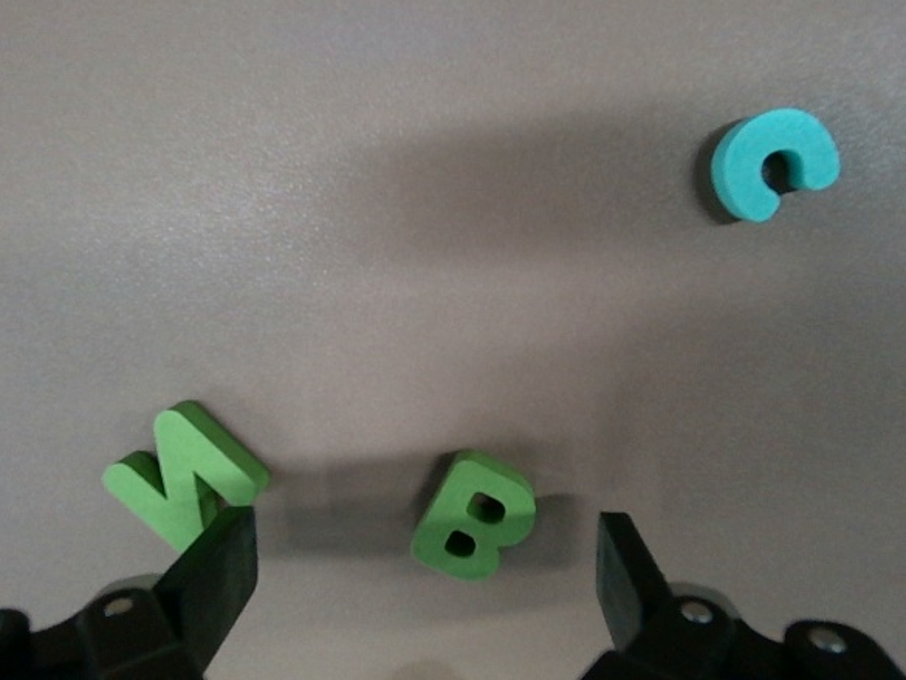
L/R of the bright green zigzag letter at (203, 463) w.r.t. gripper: Left.
